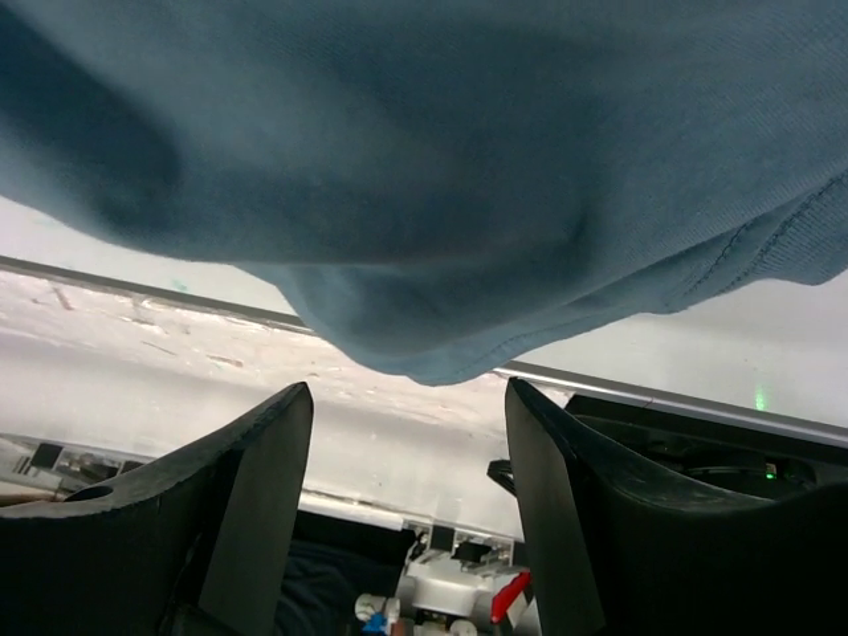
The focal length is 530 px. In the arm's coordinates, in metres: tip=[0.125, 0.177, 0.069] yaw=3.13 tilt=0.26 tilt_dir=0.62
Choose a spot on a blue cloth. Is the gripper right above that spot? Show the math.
Blue cloth: at (467, 182)
Where the gripper would land: (419, 341)
Gap right in the image ≈ 0.009 m
Gap up in the image ≈ 0.055 m
Image right, in the arm's axes = (cos(yaw), sin(yaw)) = (cos(3.13), sin(3.13)) = (-1.000, 0.012)
Image up, in the arm's axes = (-sin(yaw), cos(yaw)) = (-0.012, -1.000)
Move = gap right * image right + gap up * image up = 0.009 * (-1.000, 0.012) + 0.055 * (-0.012, -1.000) = (-0.010, -0.055) m
Target = tip + move = (0.125, 0.177) + (-0.010, -0.055) = (0.115, 0.122) m
Length of the move = sqrt((-0.010)^2 + (-0.055)^2) = 0.056 m
Lined up (within 0.02 m)? 0.056 >= 0.02, so no
